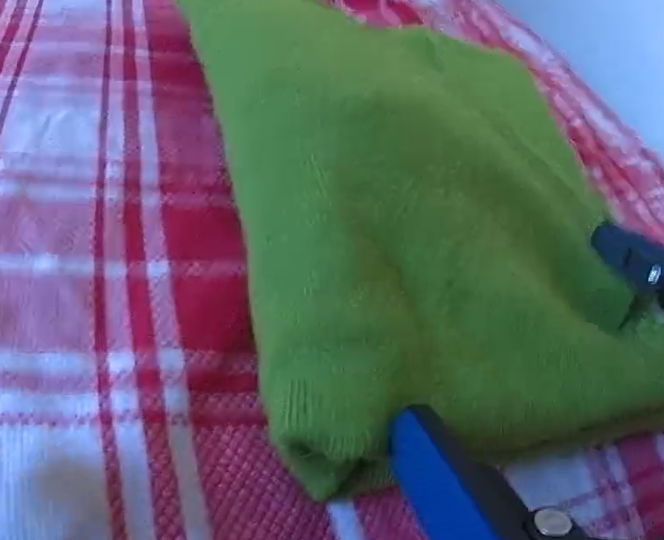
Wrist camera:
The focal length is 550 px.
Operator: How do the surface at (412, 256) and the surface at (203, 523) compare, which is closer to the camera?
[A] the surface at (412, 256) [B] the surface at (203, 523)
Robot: B
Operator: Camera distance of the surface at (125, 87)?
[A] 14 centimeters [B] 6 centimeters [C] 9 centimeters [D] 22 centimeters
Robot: D
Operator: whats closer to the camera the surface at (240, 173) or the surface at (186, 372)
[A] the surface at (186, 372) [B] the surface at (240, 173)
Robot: A
